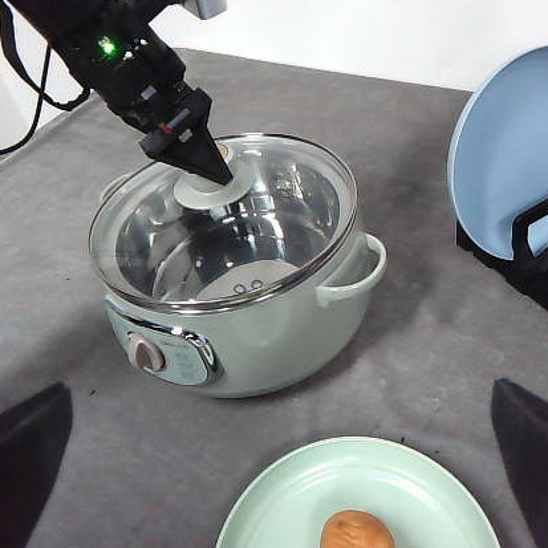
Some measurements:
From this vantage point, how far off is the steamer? 18.2 in.
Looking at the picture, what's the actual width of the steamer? 9.0 in.
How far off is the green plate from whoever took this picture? 18.1 in.
